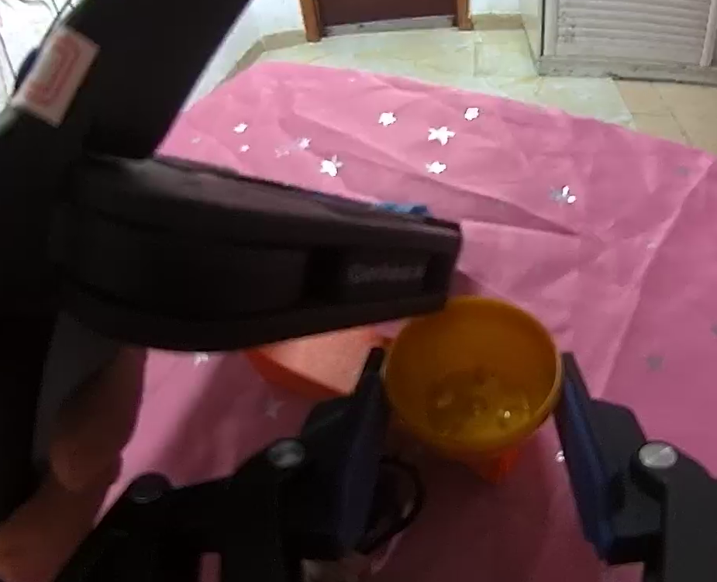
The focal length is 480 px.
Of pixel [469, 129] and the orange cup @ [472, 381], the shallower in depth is the orange cup @ [472, 381].
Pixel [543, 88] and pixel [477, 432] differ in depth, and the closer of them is pixel [477, 432].
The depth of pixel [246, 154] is 27.5 centimeters.
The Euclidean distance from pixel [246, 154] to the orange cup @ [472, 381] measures 21.4 centimeters.
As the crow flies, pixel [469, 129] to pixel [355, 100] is 8.4 centimeters.
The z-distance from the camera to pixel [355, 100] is 29.1 centimeters.
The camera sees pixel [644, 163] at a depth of 20.2 centimeters.
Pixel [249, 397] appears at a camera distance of 16.9 centimeters.
